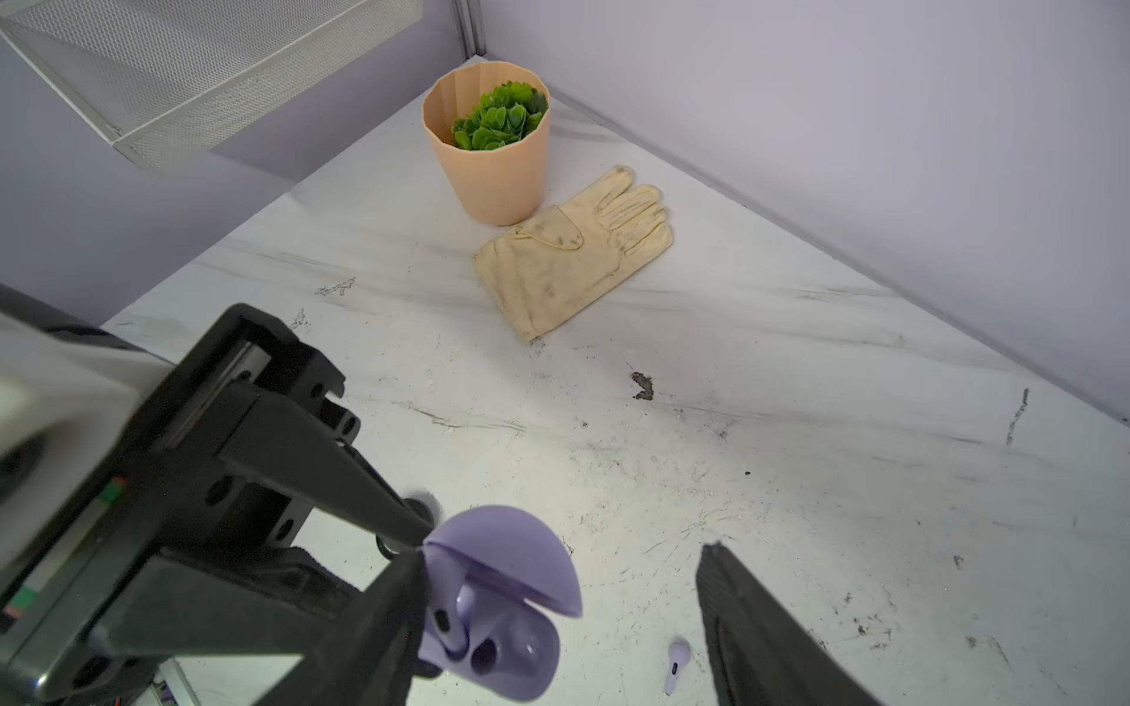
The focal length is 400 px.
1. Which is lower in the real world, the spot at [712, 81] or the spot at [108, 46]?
spot at [712, 81]
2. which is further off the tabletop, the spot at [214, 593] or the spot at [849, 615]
spot at [214, 593]
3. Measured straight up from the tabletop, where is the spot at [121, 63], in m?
0.174
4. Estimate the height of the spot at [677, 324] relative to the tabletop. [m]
0.000
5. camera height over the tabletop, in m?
0.397
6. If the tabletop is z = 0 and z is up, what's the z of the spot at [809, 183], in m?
0.044
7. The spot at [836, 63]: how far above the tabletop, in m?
0.157
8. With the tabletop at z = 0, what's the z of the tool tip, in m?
0.290
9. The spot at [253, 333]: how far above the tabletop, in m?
0.286
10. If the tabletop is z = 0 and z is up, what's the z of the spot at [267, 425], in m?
0.288
